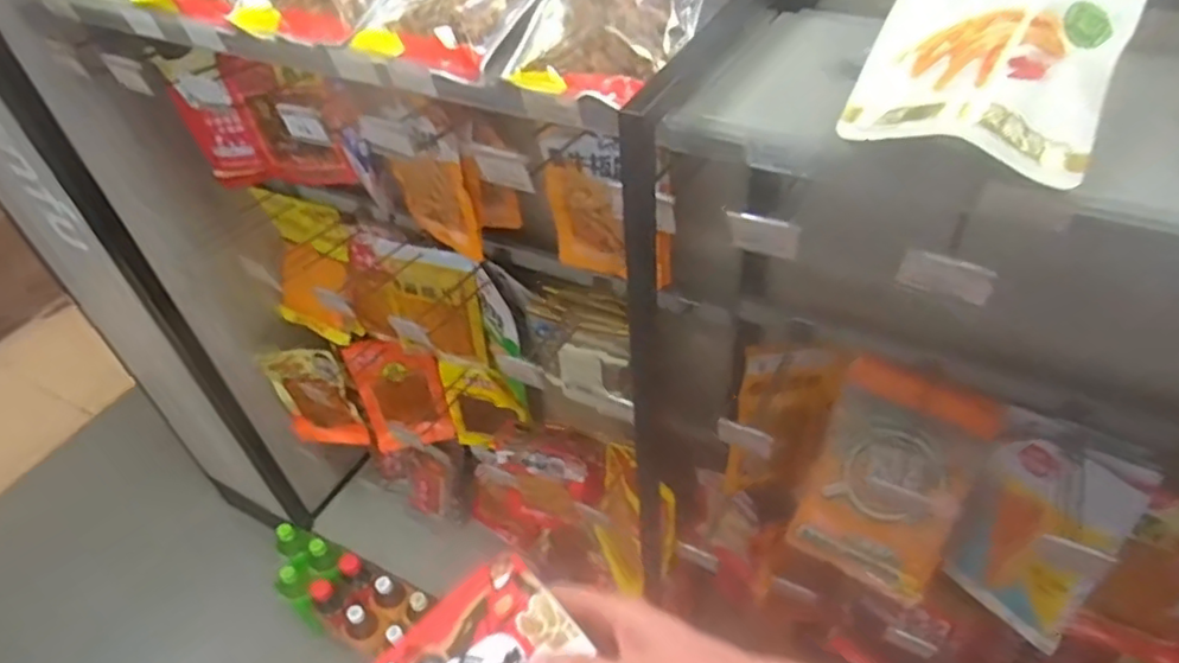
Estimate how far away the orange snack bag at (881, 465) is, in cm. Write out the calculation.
Edges: (935, 379), (845, 575)
Real span: about 26.7 cm
Apparent span = sqrt((935 - 845)^2 + (575 - 379)^2) = 216 px
Focal length: about 740 px
Depth = focal length * real span / apparent span = 740 * 26.7 / 216 = 91.5 cm
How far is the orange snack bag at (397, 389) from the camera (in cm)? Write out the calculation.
Edges: (365, 338), (397, 452)
Real span: about 22.7 cm
Apparent span = sqrt((397 - 365)^2 + (452 - 338)^2) = 118 px
Depth = focal length * real span / apparent span = 740 * 22.7 / 118 = 142.4 cm
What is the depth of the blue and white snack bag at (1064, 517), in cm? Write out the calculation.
Edges: (1096, 441), (999, 620)
Real span: about 23.7 cm
Apparent span = sqrt((1096 - 999)^2 + (620 - 441)^2) = 204 px
Depth = focal length * real span / apparent span = 740 * 23.7 / 204 = 86.0 cm
